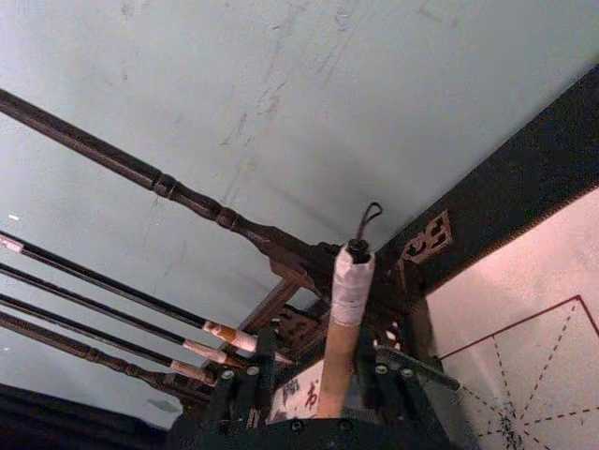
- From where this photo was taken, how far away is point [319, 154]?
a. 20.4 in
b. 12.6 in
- b. 12.6 in
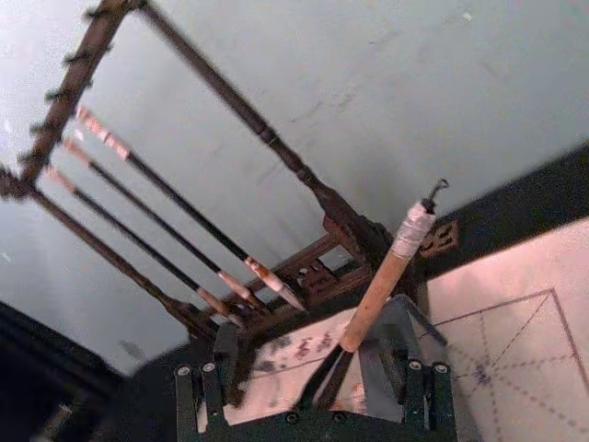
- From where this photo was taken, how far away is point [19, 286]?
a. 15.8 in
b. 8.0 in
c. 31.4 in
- c. 31.4 in
